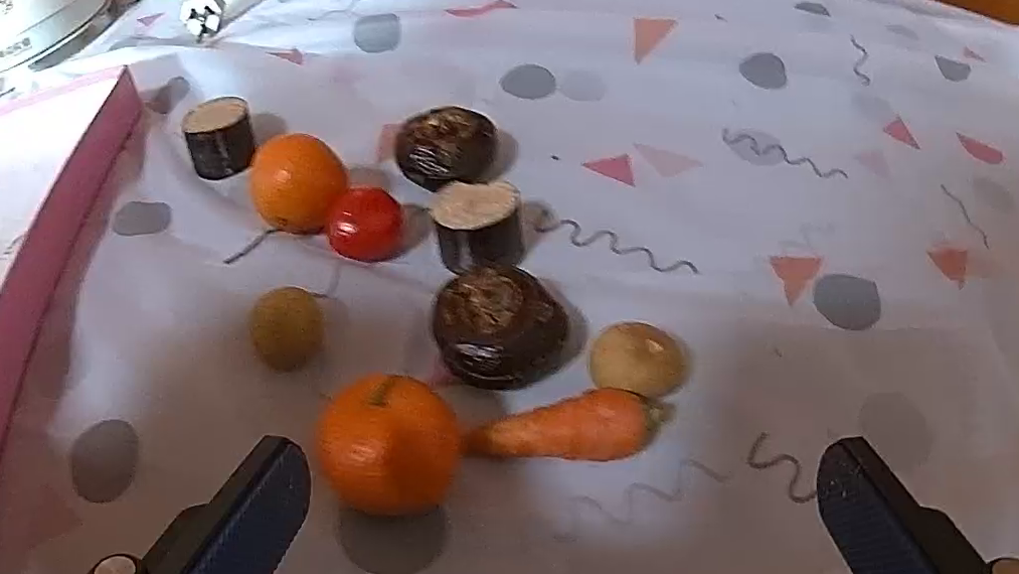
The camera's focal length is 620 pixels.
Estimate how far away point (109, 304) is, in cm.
19.7
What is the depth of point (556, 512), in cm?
16.5
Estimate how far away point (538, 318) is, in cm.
19.2
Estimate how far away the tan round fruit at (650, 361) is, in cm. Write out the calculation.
Physical size ≈ 3.1 cm
Opposite edges: (591, 347), (686, 370)
Size in pixels = √((686 - 591)² + (370 - 347)²) = 98 px
Depth = focal length · physical size / size in pixels = 620 · 3.1 / 98 = 19.6 cm
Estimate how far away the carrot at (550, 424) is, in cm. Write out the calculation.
Physical size ≈ 4.8 cm
Opposite edges: (488, 424), (653, 424)
Size in pixels = 653 - 488 = 165 px
Depth = focal length · physical size / size in pixels = 620 · 4.8 / 165 = 18.0 cm
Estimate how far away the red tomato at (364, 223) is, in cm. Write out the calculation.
Physical size ≈ 2.8 cm
Opposite edges: (364, 186), (364, 261)
Size in pixels = 261 - 186 = 75 px
Depth = focal length · physical size / size in pixels = 620 · 2.8 / 75 = 23.1 cm
